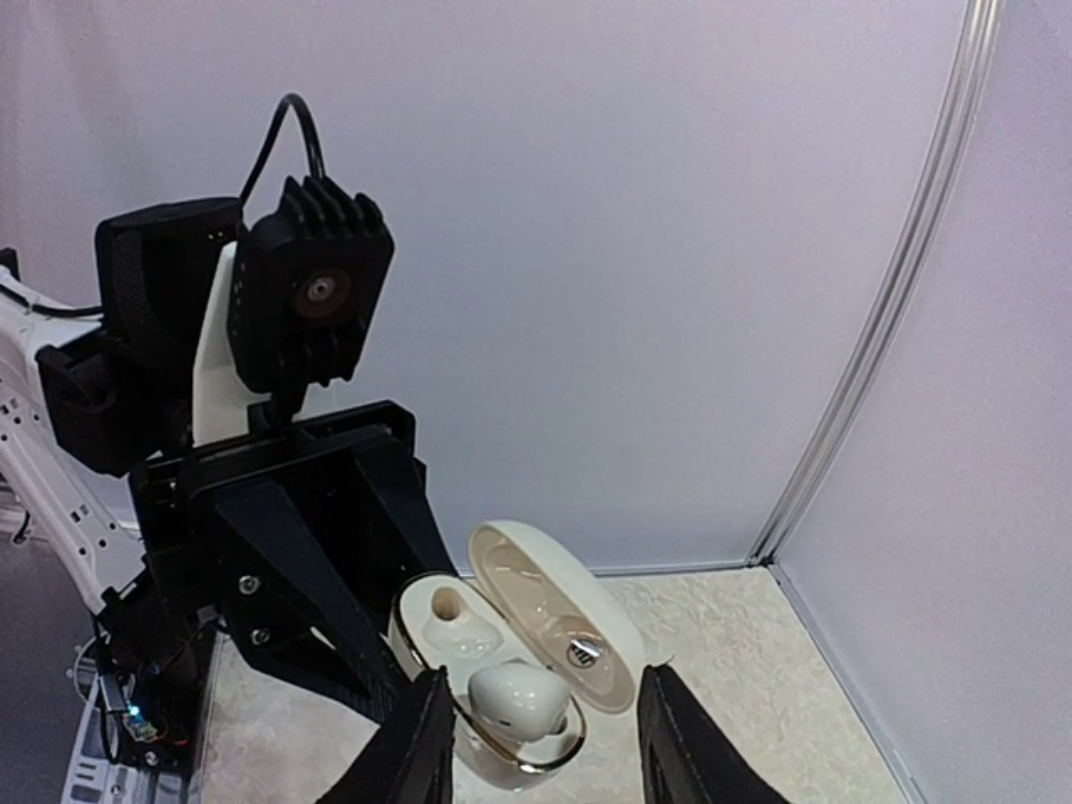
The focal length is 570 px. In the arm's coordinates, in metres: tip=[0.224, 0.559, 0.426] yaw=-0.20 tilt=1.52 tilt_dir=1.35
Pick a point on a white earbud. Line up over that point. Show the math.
White earbud: pixel (520, 702)
Spot straight below the gripper: (539, 707)
Gap right in the picture ≈ -0.004 m
Gap up in the picture ≈ 0.000 m
Picture right, in the arm's axes = (cos(yaw), sin(yaw)) = (cos(-0.20), sin(-0.20)) = (0.980, -0.199)
Picture up, in the arm's axes = (-sin(yaw), cos(yaw)) = (0.199, 0.980)
Move = gap right · picture right + gap up · picture up = -0.004 · (0.980, -0.199) + 0.000 · (0.199, 0.980) = (-0.004, 0.001) m
New position = tip + move = (0.224, 0.559) + (-0.004, 0.001) = (0.220, 0.560) m
Length of the move = √((-0.004)² + 0.001²) = 0.004 m
Lined up to begin with (within 0.02 m)? 0.004 < 0.02, so yes
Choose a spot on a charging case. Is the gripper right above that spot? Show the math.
Charging case: pixel (538, 610)
Spot straight below the gripper: (539, 707)
Gap right in the picture ≈ 0.000 m
Gap up in the picture ≈ 0.025 m
Picture right, in the arm's axes = (cos(yaw), sin(yaw)) = (cos(-0.20), sin(-0.20)) = (0.980, -0.199)
Picture up, in the arm's axes = (-sin(yaw), cos(yaw)) = (0.199, 0.980)
Move = gap right · picture right + gap up · picture up = 0.000 · (0.980, -0.199) + 0.025 · (0.199, 0.980) = (0.005, 0.025) m
New position = tip + move = (0.224, 0.559) + (0.005, 0.025) = (0.229, 0.584) m
Length of the move = √(0.005² + 0.025²) = 0.025 m
Lined up (within 0.02 m)? 0.025 ≥ 0.02, so no
